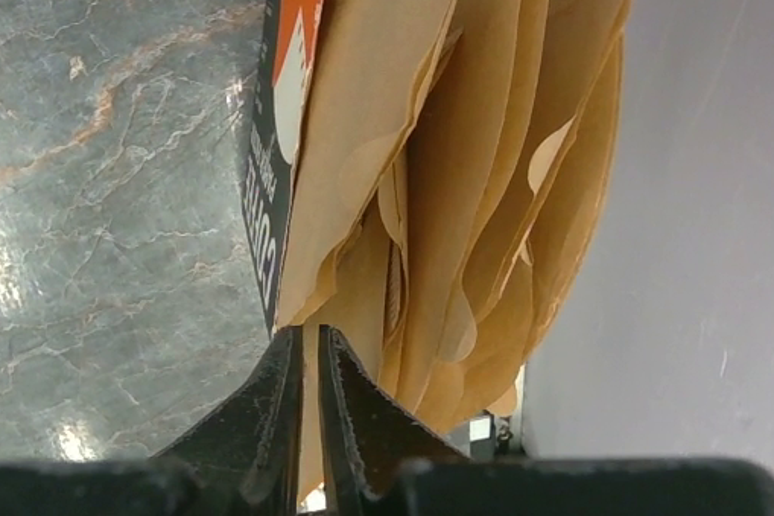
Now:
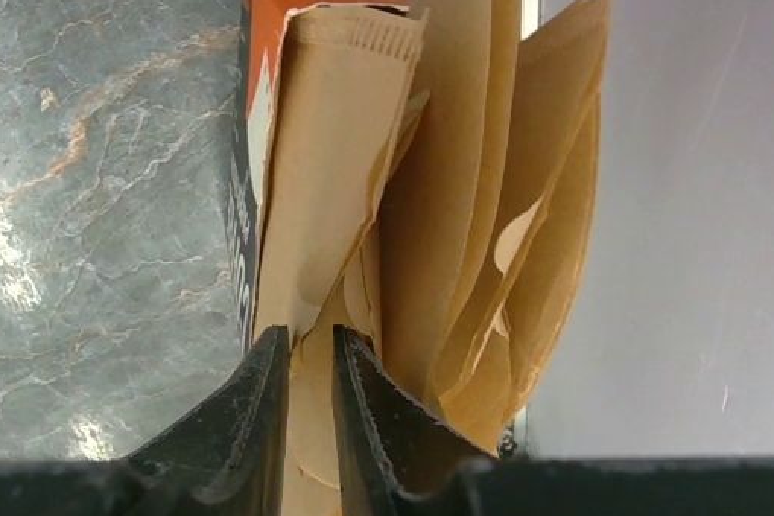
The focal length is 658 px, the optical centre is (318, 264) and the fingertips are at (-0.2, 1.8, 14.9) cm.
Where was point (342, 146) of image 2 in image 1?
[388, 75]
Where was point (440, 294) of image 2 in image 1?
[474, 213]
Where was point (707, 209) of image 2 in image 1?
[708, 179]
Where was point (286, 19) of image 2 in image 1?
out of view
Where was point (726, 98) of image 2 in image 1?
[728, 70]
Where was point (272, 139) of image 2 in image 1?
[309, 85]
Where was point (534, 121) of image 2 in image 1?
[561, 61]
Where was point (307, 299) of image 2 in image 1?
[343, 212]
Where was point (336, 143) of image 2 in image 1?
[381, 73]
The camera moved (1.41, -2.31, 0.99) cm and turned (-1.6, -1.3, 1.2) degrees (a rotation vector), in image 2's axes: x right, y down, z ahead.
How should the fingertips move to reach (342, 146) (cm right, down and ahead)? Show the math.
Same point in image 1: (388, 75)
Lens distortion: small
Without the rotation = (388, 75) rotated by (1.6, 1.3, -1.2) degrees = (400, 53)
Disparity in y = 53 - 146 = -93 px
Pixels from centre = 53 - 264 = -211 px
Depth = (focal length × move down - pixels from centre × move ahead) / disparity = (658 × (-2.31) - (-211) × 0.99) / (-93) = (-1519.98 - (-208.89)) / (-93) = -1311.09 / (-93) = 14.1 cm
Right of the camera = (x - centre x) × depth / focal length = (342 - 318) × 14.1 / 658 = 0.5 cm
Down from the camera = (y - centre y) × depth / focal length = (146 - 264) × 14.1 / 658 = -2.5 cm
Offset = (right, down, depth) - fingertips = (0.5, -2.5, 14.1) - (-0.2, 1.8, 14.9) = (0.7, -4.3, -0.8) cm
Between the fingers? no
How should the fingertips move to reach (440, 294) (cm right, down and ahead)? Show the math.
Same point in image 1: (474, 213)
Lens distortion: small
Without the rotation = (474, 213) rotated by (1.6, 1.3, -1.2) degrees = (489, 191)
Disparity in y = 191 - 294 = -103 px
Pixels from centre = 191 - 264 = -73 px
Depth = (focal length × move down - pixels from centre × move ahead) / disparity = (658 × (-2.31) - (-73) × 0.99) / (-103) = (-1519.98 - (-72.27)) / (-103) = -1447.71 / (-103) = 14.1 cm
Right of the camera = (x - centre x) × depth / focal length = (440 - 318) × 14.1 / 658 = 2.6 cm
Down from the camera = (y - centre y) × depth / focal length = (294 - 264) × 14.1 / 658 = 0.6 cm
Offset = (right, down, depth) - fingertips = (2.6, 0.6, 14.1) - (-0.2, 1.8, 14.9) = (2.8, -1.2, -0.8) cm
Between the fingers? maybe
